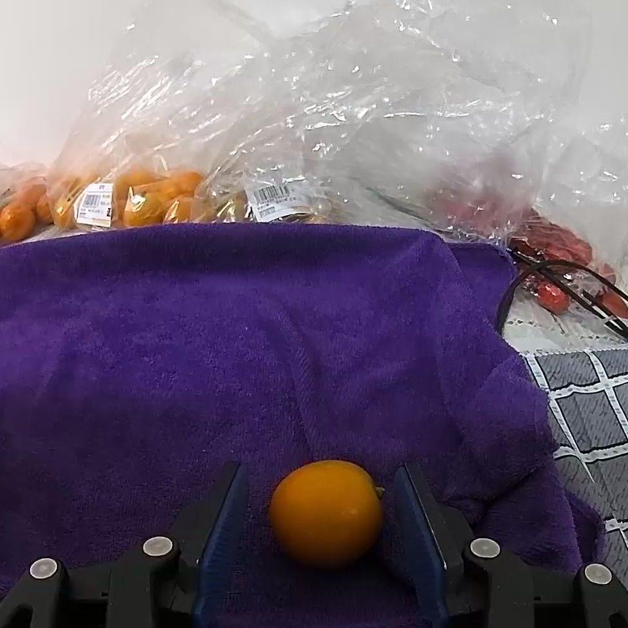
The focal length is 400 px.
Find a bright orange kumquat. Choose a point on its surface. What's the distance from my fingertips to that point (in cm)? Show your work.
Where the fingertips would meet: at (324, 481), depth ≈ 12.9 cm
Bright orange kumquat: at (325, 513), depth ≈ 10.5 cm
Forward = object depth - fingertip depth = 10.5 - 12.9 = -2.4 cm
Right of the fingertips ≈ 0.0 cm
Down from the fingertips ≈ 0.3 cm
Straight-line distance = √(forward² + right² + down²) = √((-2.4)² + 0.0² + 0.3²) = 2.4 cm
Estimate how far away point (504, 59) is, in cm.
12.4
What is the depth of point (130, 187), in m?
0.256
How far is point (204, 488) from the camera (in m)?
0.136
